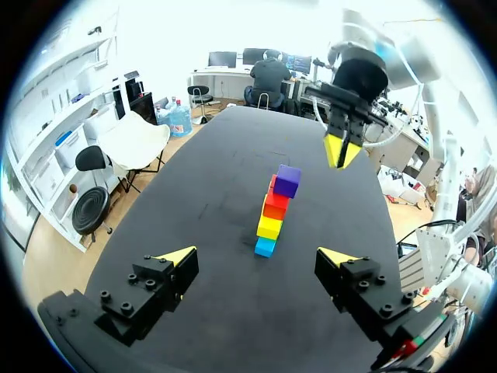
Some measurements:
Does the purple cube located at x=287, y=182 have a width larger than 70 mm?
no
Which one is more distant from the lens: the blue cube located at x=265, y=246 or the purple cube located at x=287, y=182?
the blue cube
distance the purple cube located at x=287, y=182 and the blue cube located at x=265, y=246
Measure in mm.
roughly 123 mm
